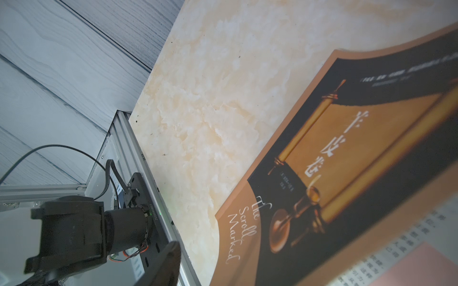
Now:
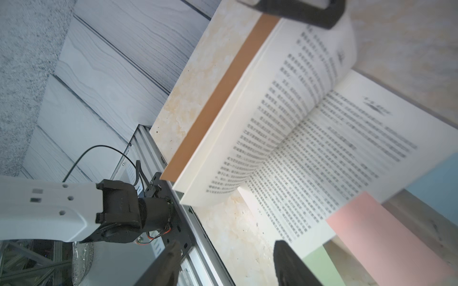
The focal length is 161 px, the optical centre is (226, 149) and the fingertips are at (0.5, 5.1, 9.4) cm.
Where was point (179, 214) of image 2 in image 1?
[158, 229]
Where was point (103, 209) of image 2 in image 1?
[41, 250]
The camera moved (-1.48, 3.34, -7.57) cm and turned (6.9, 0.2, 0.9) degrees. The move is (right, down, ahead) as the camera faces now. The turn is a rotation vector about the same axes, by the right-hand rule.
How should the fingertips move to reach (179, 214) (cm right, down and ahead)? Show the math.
Match in image 1: (158, 229)
Lens distortion: small
With the camera's turn undone = (158, 229) rotated by (-6.9, -0.2, -0.9) degrees = (154, 256)
Disparity in y = 256 − 214 = 42 px
Pixels from centre = 256 − 149 = 107 px
Depth = (focal length × move down − pixels from centre × move ahead) ÷ disparity = (161 × 3.34 − 107 × (-7.57)) ÷ 42 = (537.74 − (-809.99)) ÷ 42 = 1347.73 ÷ 42 = 32.1 cm
Right of the camera ≈ -9.6 cm
Down from the camera ≈ 12.1 cm
From the fingertips = (right, down, depth) − fingertips = (-9.6, 12.1, 32.1) − (0.5, 5.1, 9.4) = (-10.1, 7.0, 22.7) cm
Between the fingers? no
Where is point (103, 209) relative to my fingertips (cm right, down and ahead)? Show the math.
Match in image 1: (41, 250)
Lens distortion: small
With the camera's turn undone = (41, 250) rotated by (-6.9, -0.2, -0.9) degrees = (25, 283)
Disparity in x = 25 − 103 = -78 px
Pixels from centre = 25 − 226 = -201 px
Depth = (focal length × move right − pixels from centre × move ahead) ÷ disparity = (161 × (-1.48) − (-201) × (-7.57)) ÷ (-78) = (-238.28 − 1521.57) ÷ (-78) = -1759.85 ÷ (-78) = 22.6 cm
Right of the camera ≈ -17.4 cm
Down from the camera ≈ 7.9 cm
From the fingertips = (right, down, depth) − fingertips = (-17.4, 7.9, 22.6) − (0.5, 5.1, 9.4) = (-17.9, 2.8, 13.2) cm
Between the fingers? no
